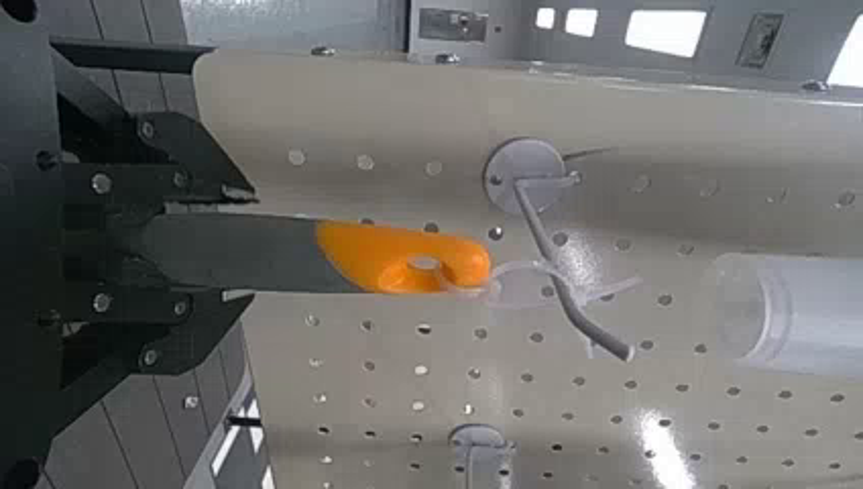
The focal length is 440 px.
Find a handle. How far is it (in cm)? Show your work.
Location: (373, 251)
Edges: (323, 253), (489, 272)
Span in the image = √((489 - 323)² + (272 - 253)²) = 167 px
Physical span ≈ 4.0 cm
Depth = focal length × physical span / span in the image = 440 × 4.0 / 167 = 10.5 cm
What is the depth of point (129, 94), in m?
0.518
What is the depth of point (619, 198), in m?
0.189
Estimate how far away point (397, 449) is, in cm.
27.8
